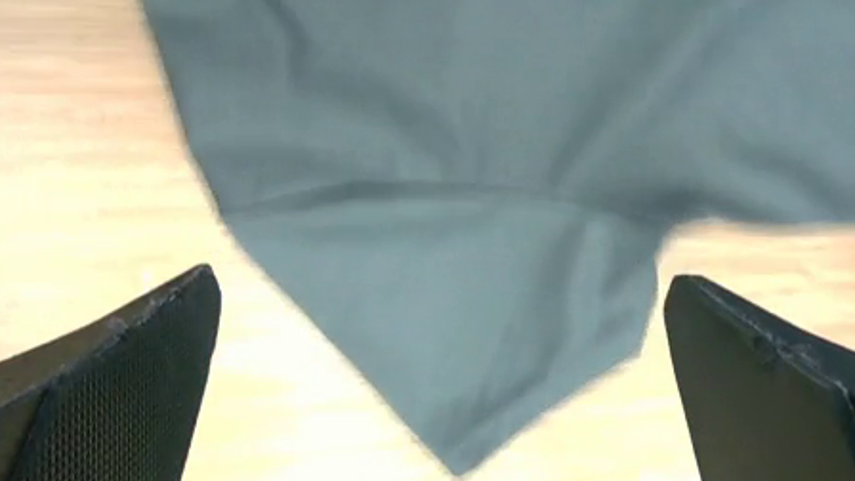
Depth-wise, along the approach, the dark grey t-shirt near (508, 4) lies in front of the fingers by 15.5 centimetres.
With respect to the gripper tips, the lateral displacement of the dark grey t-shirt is 2.1 centimetres right.
